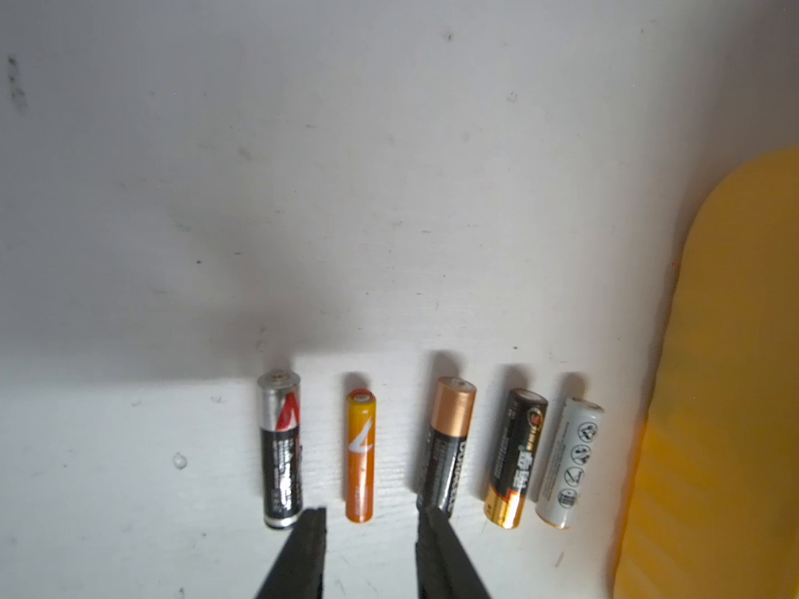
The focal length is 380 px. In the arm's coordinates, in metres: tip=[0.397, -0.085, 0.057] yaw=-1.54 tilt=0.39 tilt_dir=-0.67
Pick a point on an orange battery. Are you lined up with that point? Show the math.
Orange battery: at (359, 399)
Where the gripper would land: (349, 450)
Gap right in the image ≈ 0.003 m
Gap up in the image ≈ 0.016 m
Image right, in the arm's axes = (cos(yaw), sin(yaw)) = (cos(-1.54), sin(-1.54)) = (0.031, -1.000)
Image up, in the arm's axes = (-sin(yaw), cos(yaw)) = (1.000, 0.031)
Move = gap right · image right + gap up · image up = 0.003 · (0.031, -1.000) + 0.016 · (1.000, 0.031) = (0.016, -0.003) m
Goal = tip + move = (0.397, -0.085) + (0.016, -0.003) = (0.413, -0.088) m
Length of the move = √(0.016² + (-0.003)²) = 0.016 m
Lined up (within 0.02 m)? 0.016 < 0.02, so yes
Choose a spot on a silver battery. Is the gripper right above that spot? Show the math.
Silver battery: at (579, 422)
Where the gripper would land: (349, 450)
Gap right in the image ≈ 0.090 m
Gap up in the image ≈ 0.000 m
Image right, in the arm's axes = (cos(yaw), sin(yaw)) = (cos(-1.54), sin(-1.54)) = (0.031, -1.000)
Image up, in the arm's axes = (-sin(yaw), cos(yaw)) = (1.000, 0.031)
Move = gap right · image right + gap up · image up = 0.090 · (0.031, -1.000) + 0.000 · (1.000, 0.031) = (0.003, -0.090) m
Goal = tip + move = (0.397, -0.085) + (0.003, -0.090) = (0.400, -0.175) m
Length of the move = √(0.003² + (-0.090)²) = 0.090 m
Lined up (within 0.02 m)? 0.090 ≥ 0.02, so no
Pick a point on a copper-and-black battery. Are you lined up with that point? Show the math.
Copper-and-black battery: at (527, 406)
Where the gripper would land: (349, 450)
Gap right in the image ≈ 0.065 m
Gap up in the image ≈ 0.009 m
Image right, in the arm's axes = (cos(yaw), sin(yaw)) = (cos(-1.54), sin(-1.54)) = (0.031, -1.000)
Image up, in the arm's axes = (-sin(yaw), cos(yaw)) = (1.000, 0.031)
Move = gap right · image right + gap up · image up = 0.065 · (0.031, -1.000) + 0.009 · (1.000, 0.031) = (0.011, -0.065) m
Goal = tip + move = (0.397, -0.085) + (0.011, -0.065) = (0.408, -0.150) m
Length of the move = √(0.011² + (-0.065)²) = 0.066 m
Lined up (within 0.02 m)? 0.066 ≥ 0.02, so no
